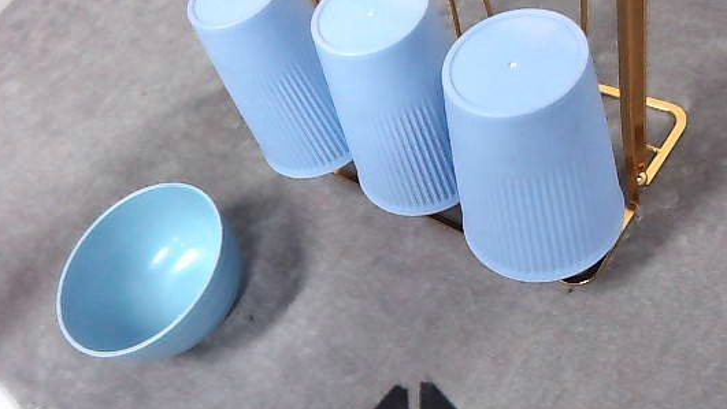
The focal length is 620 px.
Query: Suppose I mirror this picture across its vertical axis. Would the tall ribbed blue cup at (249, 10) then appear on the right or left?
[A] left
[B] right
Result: [B] right
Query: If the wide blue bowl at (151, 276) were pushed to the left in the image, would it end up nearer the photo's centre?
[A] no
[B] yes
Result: [A] no
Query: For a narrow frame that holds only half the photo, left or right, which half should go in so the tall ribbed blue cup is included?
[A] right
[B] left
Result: [B] left
